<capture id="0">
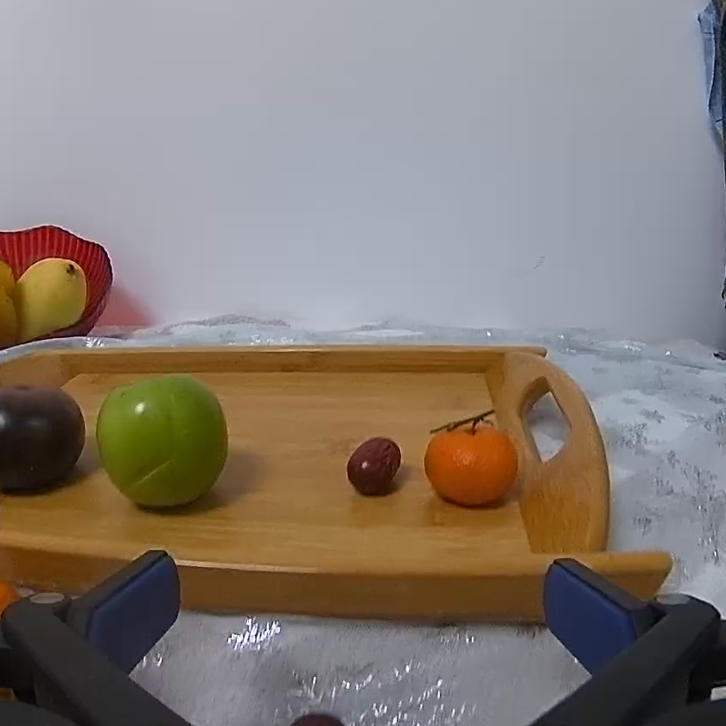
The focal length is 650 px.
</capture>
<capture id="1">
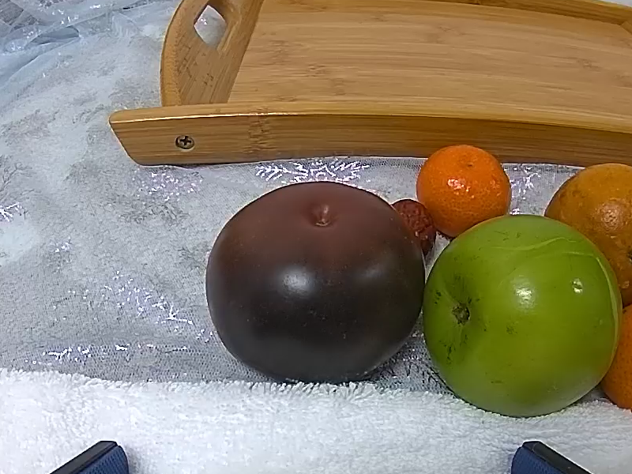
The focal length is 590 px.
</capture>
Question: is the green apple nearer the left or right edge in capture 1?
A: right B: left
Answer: A

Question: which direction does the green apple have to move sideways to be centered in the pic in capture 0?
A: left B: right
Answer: B

